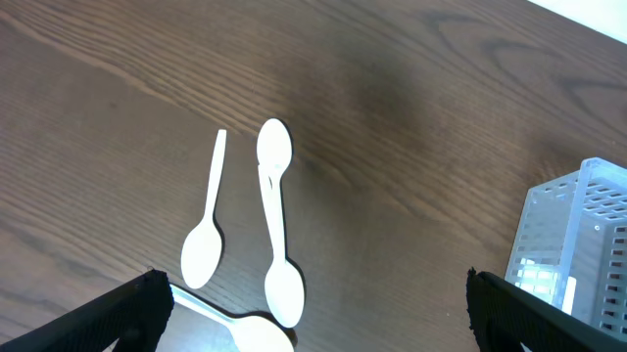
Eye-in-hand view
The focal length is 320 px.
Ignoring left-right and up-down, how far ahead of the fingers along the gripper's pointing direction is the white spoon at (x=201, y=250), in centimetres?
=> Roughly 18.6 centimetres ahead of the tips.
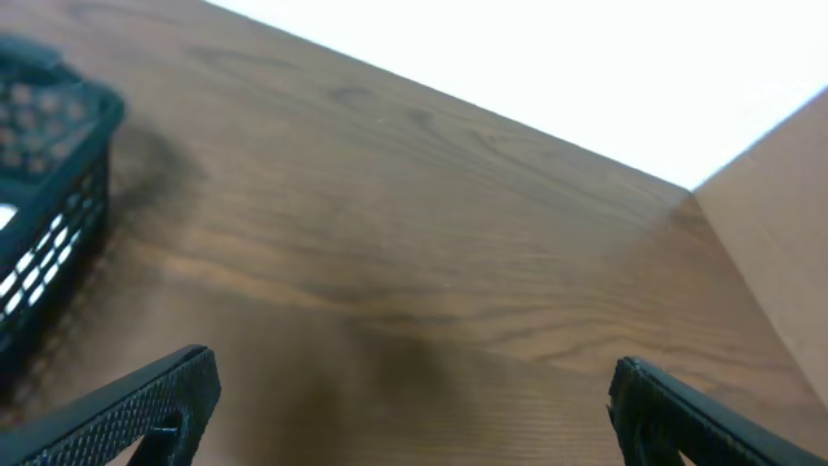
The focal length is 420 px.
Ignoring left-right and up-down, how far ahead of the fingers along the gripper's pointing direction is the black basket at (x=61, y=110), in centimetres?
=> Roughly 15.3 centimetres ahead of the tips.
